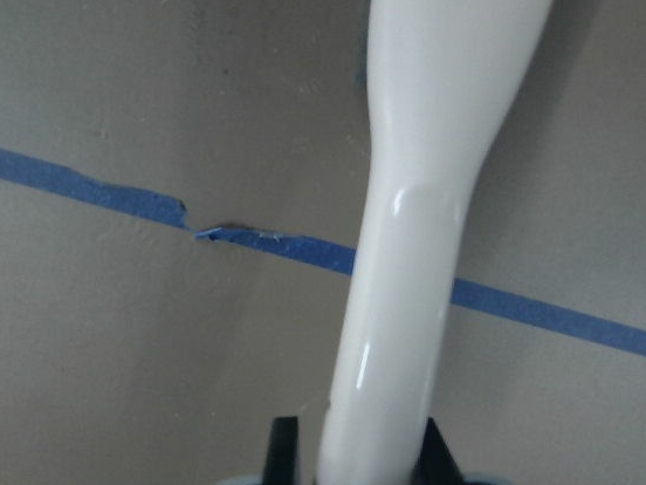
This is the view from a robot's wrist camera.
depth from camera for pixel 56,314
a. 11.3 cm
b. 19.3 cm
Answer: b
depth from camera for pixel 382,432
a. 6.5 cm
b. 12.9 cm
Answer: b
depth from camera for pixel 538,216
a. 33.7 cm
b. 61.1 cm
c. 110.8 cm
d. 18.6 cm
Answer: d
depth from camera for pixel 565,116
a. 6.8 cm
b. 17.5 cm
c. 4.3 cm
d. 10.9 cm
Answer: b
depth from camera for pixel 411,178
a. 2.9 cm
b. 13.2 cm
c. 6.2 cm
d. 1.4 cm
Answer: b
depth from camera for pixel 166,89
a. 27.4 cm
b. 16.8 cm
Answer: b
